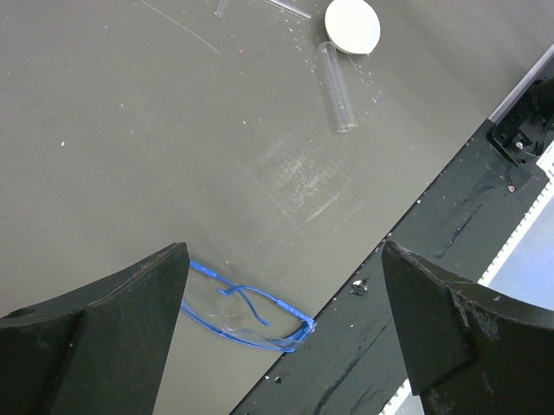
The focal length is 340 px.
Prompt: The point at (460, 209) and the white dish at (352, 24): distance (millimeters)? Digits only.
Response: 244

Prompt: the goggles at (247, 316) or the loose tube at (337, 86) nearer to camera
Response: goggles

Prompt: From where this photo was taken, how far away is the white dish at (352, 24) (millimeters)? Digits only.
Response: 372

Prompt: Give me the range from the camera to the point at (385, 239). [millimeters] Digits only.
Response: 368

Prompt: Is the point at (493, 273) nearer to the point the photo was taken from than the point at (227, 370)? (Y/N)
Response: N

